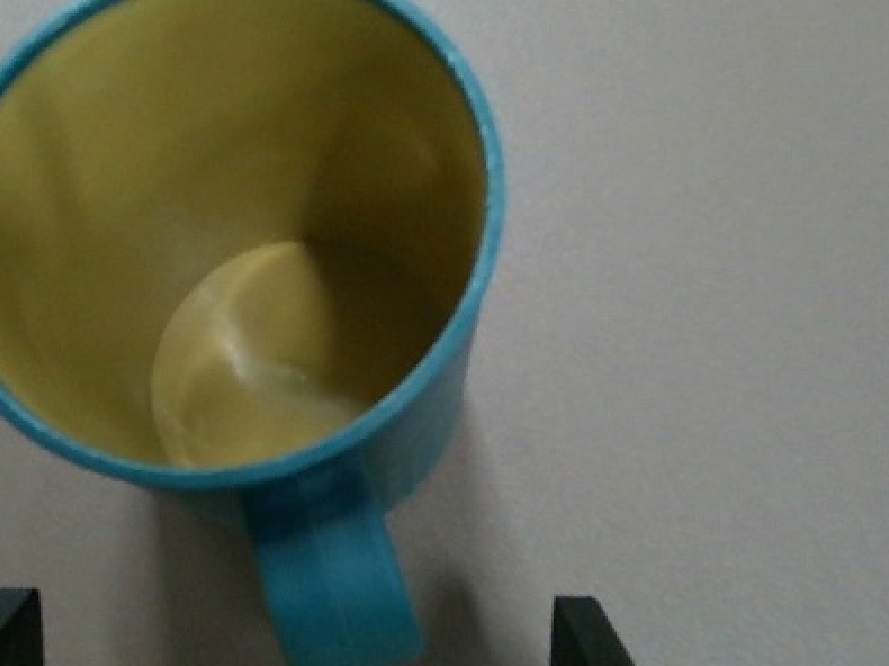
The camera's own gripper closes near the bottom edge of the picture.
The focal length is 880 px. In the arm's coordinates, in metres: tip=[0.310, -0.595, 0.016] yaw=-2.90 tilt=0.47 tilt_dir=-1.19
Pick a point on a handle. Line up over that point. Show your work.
Handle: pixel (338, 601)
Where the gripper would land: (316, 645)
Error right in the picture ~ 0.013 m
Error up in the picture ~ 0.003 m
Picture right, in the arm's axes = (cos(yaw), sin(yaw)) = (cos(-2.90), sin(-2.90)) = (-0.971, -0.239)
Picture up, in the arm's axes = (-sin(yaw), cos(yaw)) = (0.239, -0.971)
Move = error right * picture right + error up * picture up = 0.013 * (-0.971, -0.239) + 0.003 * (0.239, -0.971) = (-0.012, -0.006) m
Goal = tip + move = (0.310, -0.595) + (-0.012, -0.006) = (0.298, -0.601) m
Distance to move = sqrt((-0.012)**2 + (-0.006)**2) = 0.013 m
Lined up already (within 0.02 m)? 0.013 < 0.02, so yes
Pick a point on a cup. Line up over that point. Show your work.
Cup: pixel (214, 219)
Where the gripper would land: (316, 645)
Error right in the picture ~ -0.020 m
Error up in the picture ~ 0.090 m
Picture right, in the arm's axes = (cos(yaw), sin(yaw)) = (cos(-2.90), sin(-2.90)) = (-0.971, -0.239)
Picture up, in the arm's axes = (-sin(yaw), cos(yaw)) = (0.239, -0.971)
Move = error right * picture right + error up * picture up = -0.020 * (-0.971, -0.239) + 0.090 * (0.239, -0.971) = (0.041, -0.083) m
Goal = tip + move = (0.310, -0.595) + (0.041, -0.083) = (0.351, -0.678) m
Distance to move = sqrt(0.041**2 + (-0.083)**2) = 0.093 m
Lined up already (within 0.02 m)? 0.093 >= 0.02, so no
